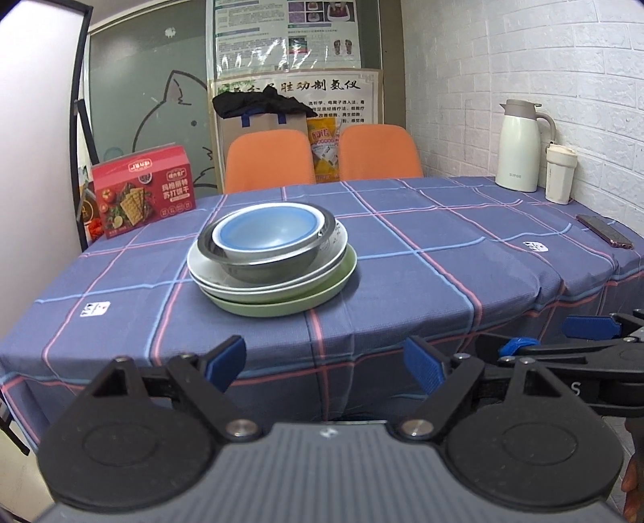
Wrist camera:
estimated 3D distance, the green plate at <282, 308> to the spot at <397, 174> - 1057mm.
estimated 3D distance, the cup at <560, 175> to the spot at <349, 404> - 692mm.
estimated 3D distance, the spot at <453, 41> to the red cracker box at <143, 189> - 1222mm.
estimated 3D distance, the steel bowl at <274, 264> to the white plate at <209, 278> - 66mm.
